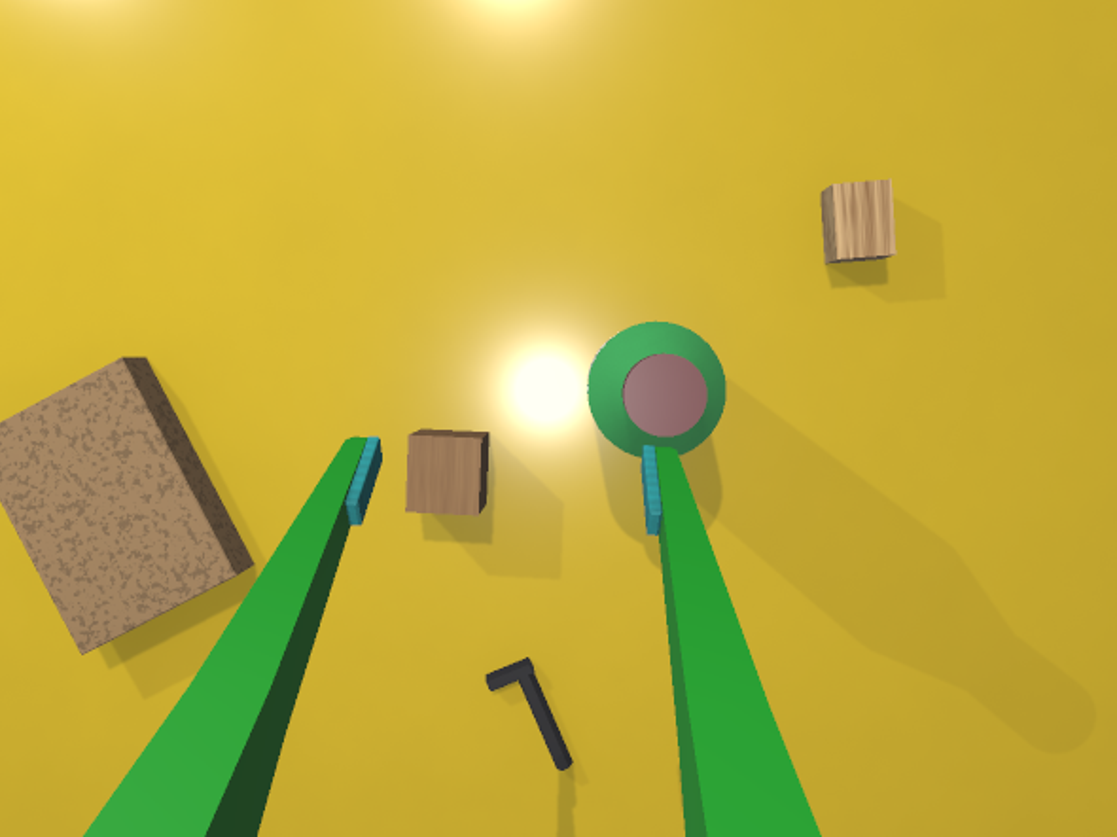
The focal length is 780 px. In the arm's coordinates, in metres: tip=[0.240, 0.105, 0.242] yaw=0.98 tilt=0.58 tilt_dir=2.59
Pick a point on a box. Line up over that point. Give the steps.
Box: at (110, 502)
Spot straight below the gripper: (560, 389)
Gap right in the picture ≈ -0.221 m
Gap up in the picture ≈ -0.062 m
Picture right, in the arm's axes = (cos(yaw), sin(yaw)) = (cos(0.98), sin(0.98)) = (0.557, 0.830)
Picture up, in the arm's axes = (-sin(yaw), cos(yaw)) = (-0.830, 0.557)
Move = gap right × picture right + gap up × picture up = -0.221 × (0.557, 0.830) + (-0.062) × (-0.830, 0.557) = (-0.072, -0.218) m
Goal = tip + move = (0.240, 0.105) + (-0.072, -0.218) = (0.168, -0.113) m
Distance to move = √((-0.072)² + (-0.218)²) = 0.230 m
Lined up before moving (within 0.02 m)? 0.230 ≥ 0.02, so no
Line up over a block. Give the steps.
Block: at (447, 472)
Spot straight below the gripper: (560, 389)
Gap right in the picture ≈ -0.053 m
Gap up in the picture ≈ -0.040 m
Picture right, in the arm's axes = (cos(yaw), sin(yaw)) = (cos(0.98), sin(0.98)) = (0.557, 0.830)
Picture up, in the arm's axes = (-sin(yaw), cos(yaw)) = (-0.830, 0.557)
Move = gap right × picture right + gap up × picture up = -0.053 × (0.557, 0.830) + (-0.040) × (-0.830, 0.557) = (0.004, -0.066) m
Goal = tip + move = (0.240, 0.105) + (0.004, -0.066) = (0.244, 0.039) m
Distance to move = √(0.004² + (-0.066)²) = 0.066 m
Lined up before moving (within 0.02 m)? 0.066 ≥ 0.02, so no
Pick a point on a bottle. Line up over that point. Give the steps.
Bottle: at (656, 389)
Spot straight below the gripper: (560, 389)
Gap right in the picture ≈ 0.038 m
Gap up in the picture ≈ 0.006 m
Picture right, in the arm's axes = (cos(yaw), sin(yaw)) = (cos(0.98), sin(0.98)) = (0.557, 0.830)
Picture up, in the arm's axes = (-sin(yaw), cos(yaw)) = (-0.830, 0.557)
Move = gap right × picture right + gap up × picture up = 0.038 × (0.557, 0.830) + 0.006 × (-0.830, 0.557) = (0.016, 0.035) m
Goal = tip + move = (0.240, 0.105) + (0.016, 0.035) = (0.256, 0.140) m
Distance to move = √(0.016² + 0.035²) = 0.038 m
Lined up before moving (within 0.02 m)? 0.038 ≥ 0.02, so no
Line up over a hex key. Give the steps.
Hex key: at (536, 707)
Spot straight below the gripper: (560, 389)
Gap right in the picture ≈ -0.008 m
Gap up in the picture ≈ -0.162 m
Picture right, in the arm's axes = (cos(yaw), sin(yaw)) = (cos(0.98), sin(0.98)) = (0.557, 0.830)
Picture up, in the arm's axes = (-sin(yaw), cos(yaw)) = (-0.830, 0.557)
Move = gap right × picture right + gap up × picture up = -0.008 × (0.557, 0.830) + (-0.162) × (-0.830, 0.557) = (0.130, -0.097) m
Goal = tip + move = (0.240, 0.105) + (0.130, -0.097) = (0.370, 0.008) m
Distance to move = √(0.130² + (-0.097)²) = 0.162 m
Lined up before moving (within 0.02 m)? 0.162 ≥ 0.02, so no
